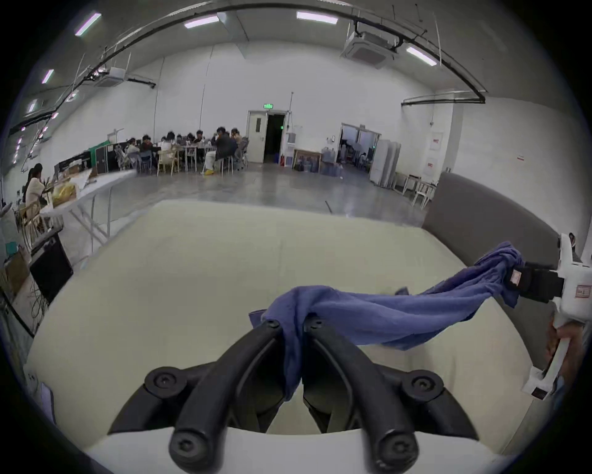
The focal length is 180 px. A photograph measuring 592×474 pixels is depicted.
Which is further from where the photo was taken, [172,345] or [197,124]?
[197,124]

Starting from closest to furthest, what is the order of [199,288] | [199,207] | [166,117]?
[199,288] → [199,207] → [166,117]

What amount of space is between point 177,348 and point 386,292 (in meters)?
0.616

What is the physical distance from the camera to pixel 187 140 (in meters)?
4.516

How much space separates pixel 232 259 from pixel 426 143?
949.3 cm

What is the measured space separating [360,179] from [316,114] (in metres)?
3.121

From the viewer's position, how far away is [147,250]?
1.699ft

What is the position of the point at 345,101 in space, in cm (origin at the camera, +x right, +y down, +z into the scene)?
(191.2, -528.4, 526.5)

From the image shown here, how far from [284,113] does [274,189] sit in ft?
13.628

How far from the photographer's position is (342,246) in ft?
2.455

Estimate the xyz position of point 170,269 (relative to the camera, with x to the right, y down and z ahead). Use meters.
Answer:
(-0.408, 0.102, 0.469)

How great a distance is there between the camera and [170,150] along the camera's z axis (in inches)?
136.21

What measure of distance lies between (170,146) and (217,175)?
1.647m

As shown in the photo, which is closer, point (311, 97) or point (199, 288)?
point (199, 288)

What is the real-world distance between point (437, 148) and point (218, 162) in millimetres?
8553

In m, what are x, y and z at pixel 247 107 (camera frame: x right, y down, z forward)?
(-1.833, -4.898, 5.235)

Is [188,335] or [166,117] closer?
[188,335]

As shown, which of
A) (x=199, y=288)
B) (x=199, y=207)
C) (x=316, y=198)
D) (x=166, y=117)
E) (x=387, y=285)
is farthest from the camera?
(x=166, y=117)

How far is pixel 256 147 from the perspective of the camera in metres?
6.206

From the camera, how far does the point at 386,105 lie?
5259mm

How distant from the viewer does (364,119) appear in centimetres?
564.3

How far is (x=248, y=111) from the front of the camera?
5326mm

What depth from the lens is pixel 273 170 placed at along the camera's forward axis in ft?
18.041
